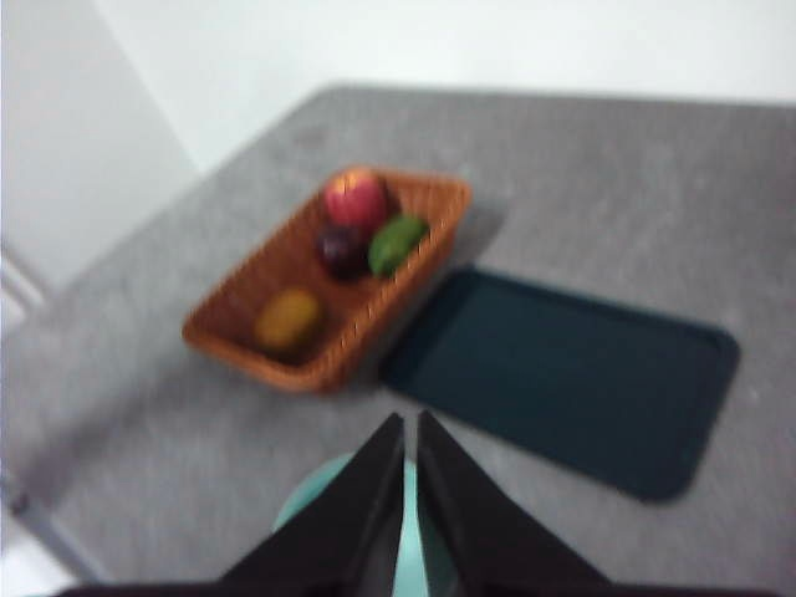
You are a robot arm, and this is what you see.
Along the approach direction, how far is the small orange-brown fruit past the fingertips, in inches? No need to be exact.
15
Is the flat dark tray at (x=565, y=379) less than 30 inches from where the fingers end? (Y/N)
Y
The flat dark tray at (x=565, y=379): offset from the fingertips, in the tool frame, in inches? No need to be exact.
right: 5, then down: 6, then forward: 12
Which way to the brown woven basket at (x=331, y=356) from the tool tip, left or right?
left
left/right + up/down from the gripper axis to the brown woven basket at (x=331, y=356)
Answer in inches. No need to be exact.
left: 3, then down: 6
